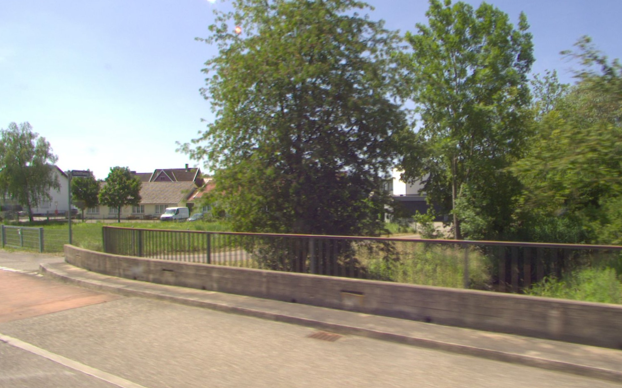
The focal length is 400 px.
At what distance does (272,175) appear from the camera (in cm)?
991

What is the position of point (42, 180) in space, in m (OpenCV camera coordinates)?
(-38.94, -1.84, 61.70)

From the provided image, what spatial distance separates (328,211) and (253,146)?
3.09 metres

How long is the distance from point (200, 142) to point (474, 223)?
14.9 m

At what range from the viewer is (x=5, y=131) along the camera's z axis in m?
60.2

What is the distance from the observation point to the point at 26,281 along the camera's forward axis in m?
9.03

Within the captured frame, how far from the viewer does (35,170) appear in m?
62.1

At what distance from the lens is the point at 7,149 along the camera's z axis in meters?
59.7

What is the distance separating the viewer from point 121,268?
8.59m

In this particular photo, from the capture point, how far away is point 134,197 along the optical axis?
203 ft

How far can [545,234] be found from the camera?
1107 inches

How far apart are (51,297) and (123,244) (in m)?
3.52

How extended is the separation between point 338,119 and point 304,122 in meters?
0.96

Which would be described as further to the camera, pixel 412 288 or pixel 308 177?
pixel 412 288

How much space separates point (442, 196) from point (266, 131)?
14.7 metres

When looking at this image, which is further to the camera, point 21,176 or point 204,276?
point 21,176

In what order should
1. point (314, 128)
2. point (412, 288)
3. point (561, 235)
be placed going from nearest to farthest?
point (314, 128), point (412, 288), point (561, 235)

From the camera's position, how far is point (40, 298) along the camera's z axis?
729 cm

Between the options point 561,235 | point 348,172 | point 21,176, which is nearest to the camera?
point 348,172

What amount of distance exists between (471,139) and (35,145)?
6273 cm

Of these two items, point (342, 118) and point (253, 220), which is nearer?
point (342, 118)

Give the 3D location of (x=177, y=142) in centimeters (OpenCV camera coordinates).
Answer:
(-346, -129, 1082)

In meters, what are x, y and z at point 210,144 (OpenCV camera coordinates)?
(-2.78, -1.32, 11.57)
